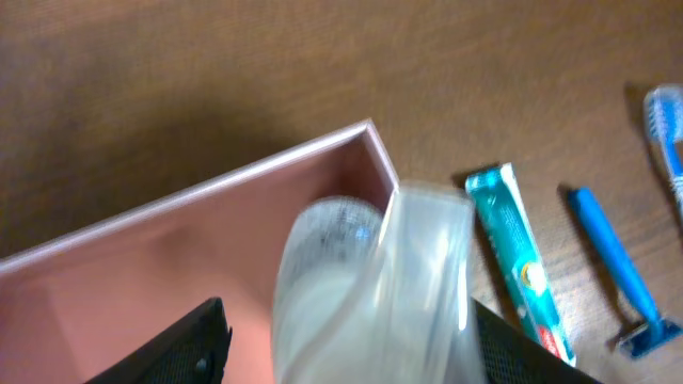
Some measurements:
left/right shift for the toothbrush at (663, 106) - Right: 23 centimeters
the long blue handle at (584, 204) approach-axis distance ahead of gripper - 13 centimeters
TCP lateral offset to the long blue handle at (584, 204) - Right: 16 centimeters
the toothbrush at (663, 106) observed depth - 25 centimeters
